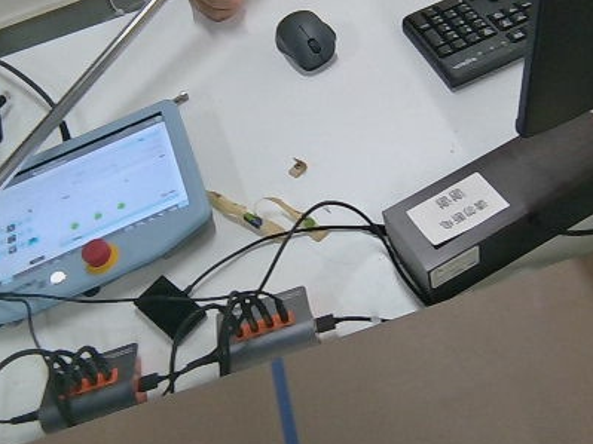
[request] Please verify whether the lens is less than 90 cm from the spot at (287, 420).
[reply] yes
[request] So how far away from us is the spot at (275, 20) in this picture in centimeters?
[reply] 96.1 cm
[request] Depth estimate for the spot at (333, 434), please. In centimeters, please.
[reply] 50.1 cm
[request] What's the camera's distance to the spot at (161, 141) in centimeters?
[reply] 82.4 cm
